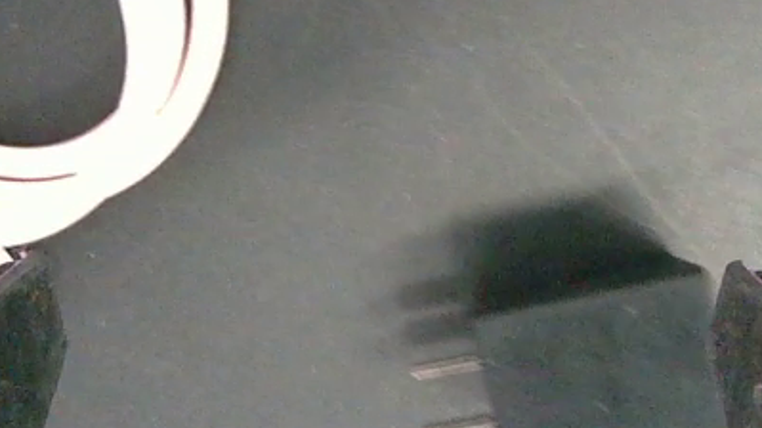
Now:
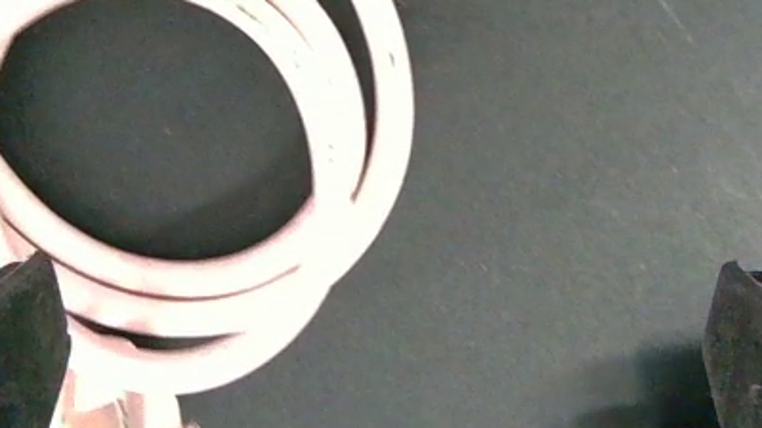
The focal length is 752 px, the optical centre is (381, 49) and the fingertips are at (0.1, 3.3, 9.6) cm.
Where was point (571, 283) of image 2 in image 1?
[385, 162]
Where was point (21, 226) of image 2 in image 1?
out of view
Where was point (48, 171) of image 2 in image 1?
out of view
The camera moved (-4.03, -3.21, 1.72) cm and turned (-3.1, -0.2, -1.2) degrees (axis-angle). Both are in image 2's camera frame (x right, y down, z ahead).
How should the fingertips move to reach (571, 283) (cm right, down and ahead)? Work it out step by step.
In image 1: (385, 162)
Lens distortion: small
Without the rotation = (385, 162) rotated by (3.1, 0.2, 1.2) degrees = (386, 121)
Parallax in x = 386 − 571 = -185 px
Pixels from centre = 386 − 381 = 5 px
Depth = (focal length × move right − pixels from centre × move ahead) ÷ parallax = (752 × (-4.03) − 5 × 1.72) ÷ (-185) = (-3030.56 − 8.6) ÷ (-185) = -3039.16 ÷ (-185) = 16.4 cm
Right of the camera = (x − centre x) × depth ÷ focal length = (571 − 381) × 16.4 ÷ 752 = 4.1 cm
Down from the camera = (y − centre y) × depth ÷ focal length = (283 − 49) × 16.4 ÷ 752 = 5.1 cm
Offset = (right, down, depth) − fingertips = (4.1, 5.1, 16.4) − (0.1, 3.3, 9.6) = (4.0, 1.8, 6.8) cm
Would closing now pinch that exact spot? no
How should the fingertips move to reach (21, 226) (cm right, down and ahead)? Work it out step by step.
In image 1: out of view, so can't triangulate
Estimated depth ≈ 15.5 cm
Right of the camera = (x − centre x) × depth ÷ focal length = (21 − 381) × 15.5 ÷ 752 = -7.4 cm
Down from the camera = (y − centre y) × depth ÷ focal length = (226 − 49) × 15.5 ÷ 752 = 3.6 cm
Offset = (right, down, depth) − fingertips = (-7.4, 3.6, 15.5) − (0.1, 3.3, 9.6) = (-7.5, 0.3, 5.9) cm
Would closing now pinch that exact spot? no
